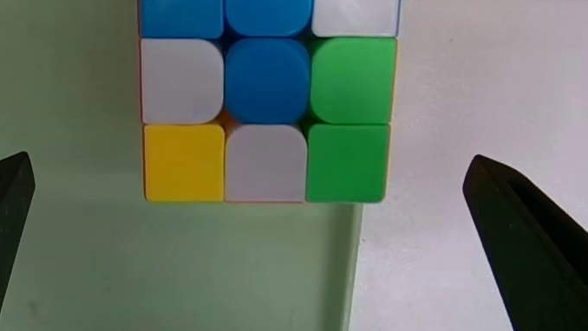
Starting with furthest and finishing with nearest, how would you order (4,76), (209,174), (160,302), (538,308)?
(160,302)
(4,76)
(209,174)
(538,308)

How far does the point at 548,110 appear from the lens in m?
0.205

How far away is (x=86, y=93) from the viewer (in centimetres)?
17.9

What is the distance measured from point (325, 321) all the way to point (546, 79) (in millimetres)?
110

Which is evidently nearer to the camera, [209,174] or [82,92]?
[209,174]

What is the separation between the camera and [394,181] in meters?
0.201

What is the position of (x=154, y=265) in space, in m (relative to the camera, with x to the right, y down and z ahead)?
(-0.049, 0.035, 0.192)

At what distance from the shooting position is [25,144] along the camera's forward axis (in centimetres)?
17.9

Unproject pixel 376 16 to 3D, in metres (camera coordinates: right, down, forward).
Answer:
(0.017, -0.032, 0.128)

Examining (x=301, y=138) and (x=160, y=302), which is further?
(x=160, y=302)

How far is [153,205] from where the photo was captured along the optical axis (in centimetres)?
18.9

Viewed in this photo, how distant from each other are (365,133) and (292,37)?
0.027 m

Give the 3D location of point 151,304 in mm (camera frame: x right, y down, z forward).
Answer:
(-51, 50, 194)

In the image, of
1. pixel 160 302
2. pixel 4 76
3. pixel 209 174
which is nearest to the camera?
pixel 209 174

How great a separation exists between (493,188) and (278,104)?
0.047 m

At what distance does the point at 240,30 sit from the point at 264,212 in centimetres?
8.5

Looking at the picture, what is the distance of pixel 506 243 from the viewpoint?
11.6 cm

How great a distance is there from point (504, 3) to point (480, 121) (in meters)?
0.038

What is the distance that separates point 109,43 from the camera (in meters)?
0.178

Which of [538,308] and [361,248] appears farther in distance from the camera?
[361,248]

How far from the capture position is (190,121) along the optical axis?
126mm

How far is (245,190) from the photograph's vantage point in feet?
0.430

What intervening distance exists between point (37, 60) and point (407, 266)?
0.145 meters
